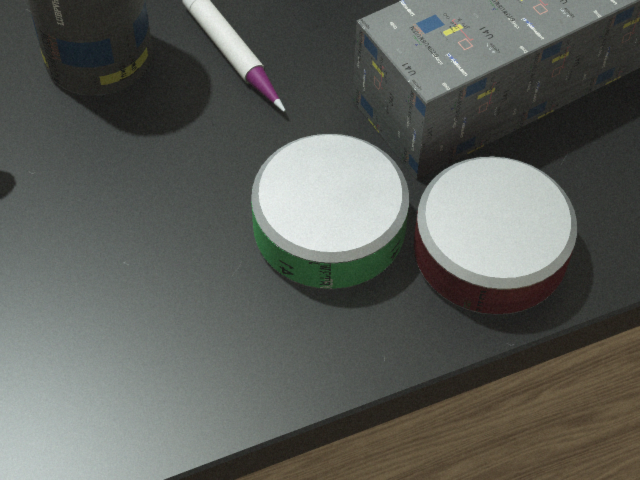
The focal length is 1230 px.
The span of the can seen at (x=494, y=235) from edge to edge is 8 cm.
